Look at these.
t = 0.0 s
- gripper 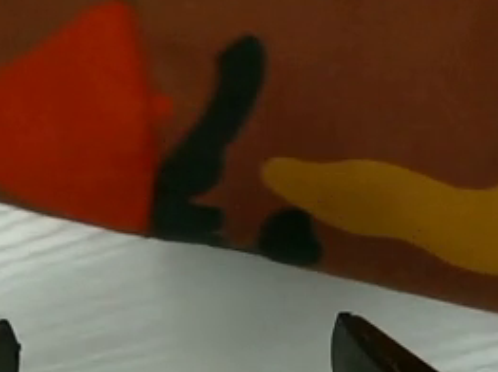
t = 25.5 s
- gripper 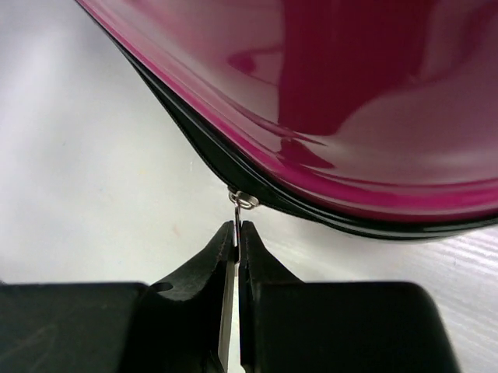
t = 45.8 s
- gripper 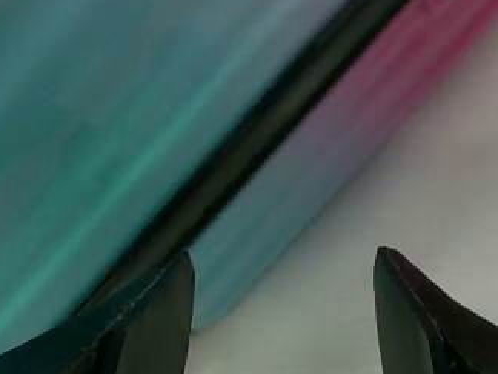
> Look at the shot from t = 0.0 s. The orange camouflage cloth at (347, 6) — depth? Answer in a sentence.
It's about 17.5 cm away.
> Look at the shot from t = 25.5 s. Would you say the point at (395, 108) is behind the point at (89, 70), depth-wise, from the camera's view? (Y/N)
N
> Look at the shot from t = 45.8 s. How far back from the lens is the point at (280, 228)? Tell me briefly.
Approximately 26.3 cm.
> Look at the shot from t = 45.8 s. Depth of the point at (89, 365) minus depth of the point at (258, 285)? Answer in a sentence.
I'd say -20.8 cm.
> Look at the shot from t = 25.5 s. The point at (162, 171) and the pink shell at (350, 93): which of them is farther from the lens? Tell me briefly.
The point at (162, 171), I'd say.
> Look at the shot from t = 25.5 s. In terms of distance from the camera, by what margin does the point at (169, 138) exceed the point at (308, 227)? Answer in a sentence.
It's 6.2 cm farther away.
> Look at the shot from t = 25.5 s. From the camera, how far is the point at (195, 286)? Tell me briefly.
Close to 7.4 cm.
